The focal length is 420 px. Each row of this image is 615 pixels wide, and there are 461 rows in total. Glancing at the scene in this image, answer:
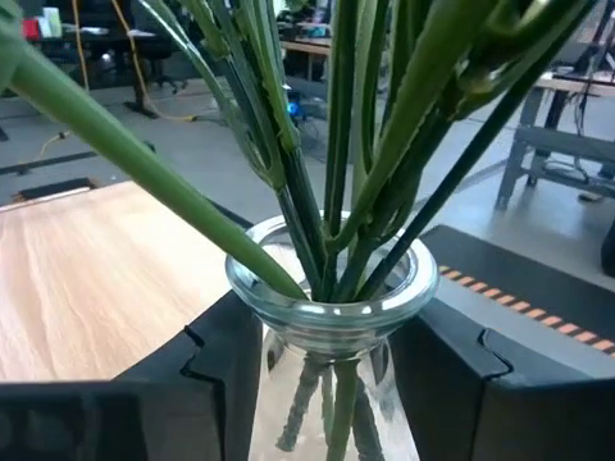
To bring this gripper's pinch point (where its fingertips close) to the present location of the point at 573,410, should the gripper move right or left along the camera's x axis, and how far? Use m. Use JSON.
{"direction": "right", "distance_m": 0.020}

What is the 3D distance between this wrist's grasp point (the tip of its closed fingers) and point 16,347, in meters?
0.172

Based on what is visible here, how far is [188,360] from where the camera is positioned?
64 millimetres

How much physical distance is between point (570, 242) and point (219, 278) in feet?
8.132

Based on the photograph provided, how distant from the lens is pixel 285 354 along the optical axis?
8.8cm

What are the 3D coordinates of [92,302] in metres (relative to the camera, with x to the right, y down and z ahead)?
(-0.118, 0.040, 0.225)

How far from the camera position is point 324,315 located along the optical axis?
74 millimetres

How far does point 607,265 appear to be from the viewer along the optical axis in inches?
76.75

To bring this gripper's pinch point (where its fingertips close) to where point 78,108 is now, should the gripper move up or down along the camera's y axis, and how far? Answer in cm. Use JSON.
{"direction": "up", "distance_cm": 3.2}

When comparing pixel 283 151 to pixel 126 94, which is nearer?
pixel 283 151

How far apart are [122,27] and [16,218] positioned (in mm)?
3777

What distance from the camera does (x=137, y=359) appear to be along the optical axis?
192 mm

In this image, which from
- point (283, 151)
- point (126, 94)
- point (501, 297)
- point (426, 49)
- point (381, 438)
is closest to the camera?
point (426, 49)

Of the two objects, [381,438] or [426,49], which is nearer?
[426,49]

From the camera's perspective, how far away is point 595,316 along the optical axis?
173.7cm

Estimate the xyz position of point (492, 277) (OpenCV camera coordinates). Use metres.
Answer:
(0.844, 0.213, 1.930)

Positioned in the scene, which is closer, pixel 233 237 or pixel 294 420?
pixel 233 237

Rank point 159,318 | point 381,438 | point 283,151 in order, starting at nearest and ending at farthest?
point 283,151, point 381,438, point 159,318

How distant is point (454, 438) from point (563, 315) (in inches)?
77.29

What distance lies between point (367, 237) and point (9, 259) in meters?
0.265

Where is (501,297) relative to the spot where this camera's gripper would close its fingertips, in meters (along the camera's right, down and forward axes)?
(0.821, 0.270, 1.695)

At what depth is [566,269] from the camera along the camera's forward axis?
2025 mm

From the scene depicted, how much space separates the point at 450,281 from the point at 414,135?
195.4 cm

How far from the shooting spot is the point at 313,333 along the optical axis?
76mm

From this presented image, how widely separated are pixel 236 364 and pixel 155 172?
3.5 cm

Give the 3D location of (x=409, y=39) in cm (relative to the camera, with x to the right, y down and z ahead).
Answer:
(1.5, -2.9, 6.3)

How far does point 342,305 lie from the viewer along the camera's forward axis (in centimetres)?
7.6
